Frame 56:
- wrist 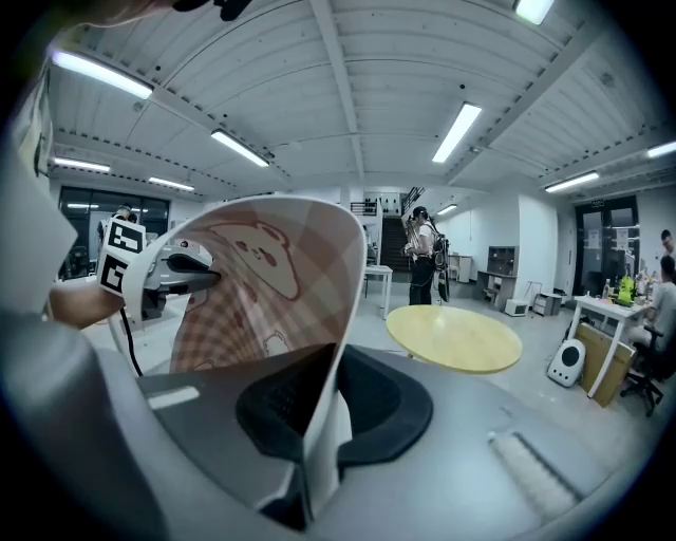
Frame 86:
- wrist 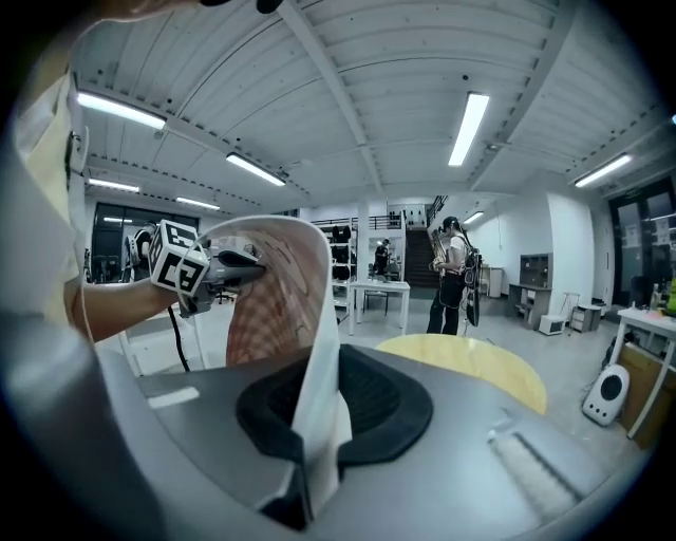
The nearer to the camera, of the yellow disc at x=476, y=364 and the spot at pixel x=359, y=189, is the yellow disc at x=476, y=364.
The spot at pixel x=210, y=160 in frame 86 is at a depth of 2.10m.
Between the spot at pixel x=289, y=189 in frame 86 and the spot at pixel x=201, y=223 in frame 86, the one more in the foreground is the spot at pixel x=289, y=189 in frame 86.
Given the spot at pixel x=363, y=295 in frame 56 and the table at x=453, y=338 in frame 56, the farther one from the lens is the spot at pixel x=363, y=295 in frame 56.
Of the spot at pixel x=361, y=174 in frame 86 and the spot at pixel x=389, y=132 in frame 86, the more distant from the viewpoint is the spot at pixel x=361, y=174 in frame 86.
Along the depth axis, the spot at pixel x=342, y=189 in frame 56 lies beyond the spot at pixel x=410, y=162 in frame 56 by 0.83m.
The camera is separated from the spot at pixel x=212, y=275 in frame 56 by 0.21m.
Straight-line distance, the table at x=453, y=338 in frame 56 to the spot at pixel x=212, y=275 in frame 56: 0.71m.
